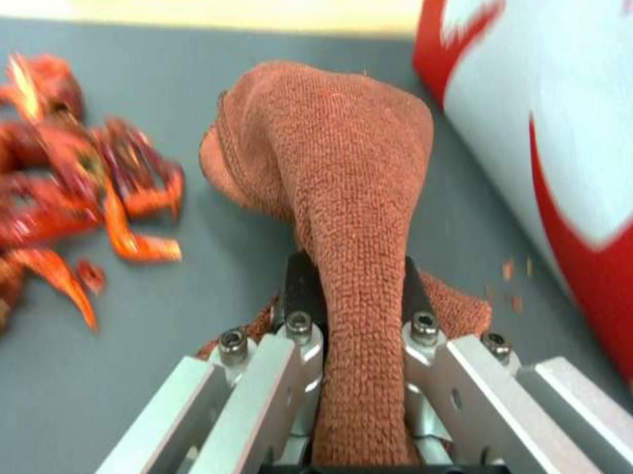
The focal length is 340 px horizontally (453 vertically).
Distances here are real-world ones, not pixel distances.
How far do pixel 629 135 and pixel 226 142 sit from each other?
0.569 feet

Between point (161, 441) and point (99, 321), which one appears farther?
point (99, 321)

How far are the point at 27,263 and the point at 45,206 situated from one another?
27mm

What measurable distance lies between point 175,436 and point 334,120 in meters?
0.094

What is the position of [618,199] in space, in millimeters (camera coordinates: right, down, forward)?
(125, -12, 140)

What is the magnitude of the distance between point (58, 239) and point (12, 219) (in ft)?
0.071

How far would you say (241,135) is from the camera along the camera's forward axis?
0.516 ft

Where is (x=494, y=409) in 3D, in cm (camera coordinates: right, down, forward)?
(3.5, 2.5, 6.6)

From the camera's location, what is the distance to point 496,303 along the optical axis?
18.3cm

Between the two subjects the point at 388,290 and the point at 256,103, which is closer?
the point at 388,290

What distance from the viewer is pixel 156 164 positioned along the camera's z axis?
0.225m

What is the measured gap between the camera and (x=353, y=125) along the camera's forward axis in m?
0.126

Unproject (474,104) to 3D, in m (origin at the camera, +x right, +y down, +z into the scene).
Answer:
(0.109, -0.069, 0.233)

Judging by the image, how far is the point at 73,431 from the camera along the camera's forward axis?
14.1 centimetres

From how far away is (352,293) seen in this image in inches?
3.84

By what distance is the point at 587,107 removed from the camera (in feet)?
0.498

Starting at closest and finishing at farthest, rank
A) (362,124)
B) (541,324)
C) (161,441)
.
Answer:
(161,441), (362,124), (541,324)

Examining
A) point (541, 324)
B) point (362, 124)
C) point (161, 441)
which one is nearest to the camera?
point (161, 441)

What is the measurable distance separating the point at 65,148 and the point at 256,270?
0.460ft

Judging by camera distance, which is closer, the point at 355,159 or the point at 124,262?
the point at 355,159

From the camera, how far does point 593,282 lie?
159 mm

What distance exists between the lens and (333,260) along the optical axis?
10.4 cm
